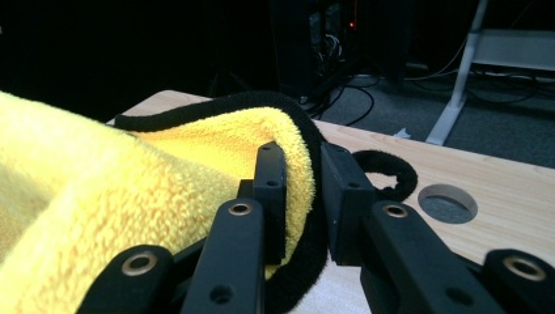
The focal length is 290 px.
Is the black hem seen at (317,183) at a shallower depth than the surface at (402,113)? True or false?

true

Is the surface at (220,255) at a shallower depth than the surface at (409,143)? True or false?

true

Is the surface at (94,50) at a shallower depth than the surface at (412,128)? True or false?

true

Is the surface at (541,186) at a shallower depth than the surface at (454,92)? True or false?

true

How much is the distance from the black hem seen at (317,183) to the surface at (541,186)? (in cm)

28.9 cm

